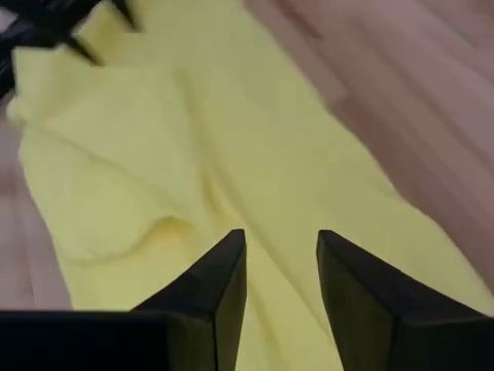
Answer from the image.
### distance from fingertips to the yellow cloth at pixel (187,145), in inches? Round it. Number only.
7

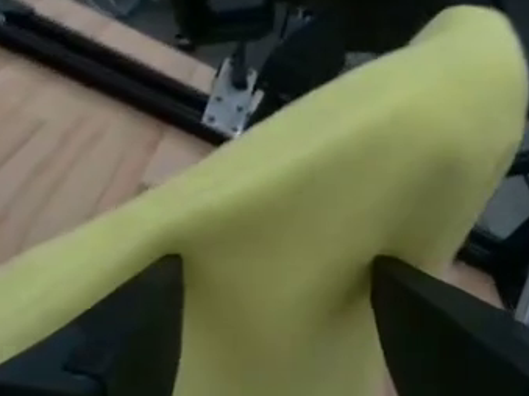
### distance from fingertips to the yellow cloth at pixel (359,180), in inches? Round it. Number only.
1

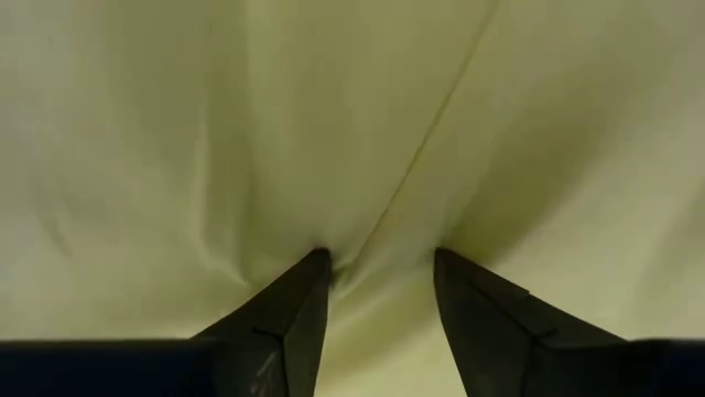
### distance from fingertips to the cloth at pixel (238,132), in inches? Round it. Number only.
2

